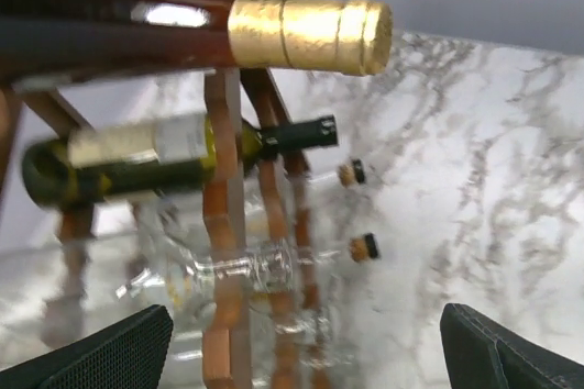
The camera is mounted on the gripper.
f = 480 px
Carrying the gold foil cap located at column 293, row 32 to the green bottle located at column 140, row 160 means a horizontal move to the left in the frame.
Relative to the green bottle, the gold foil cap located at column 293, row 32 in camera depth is closer.
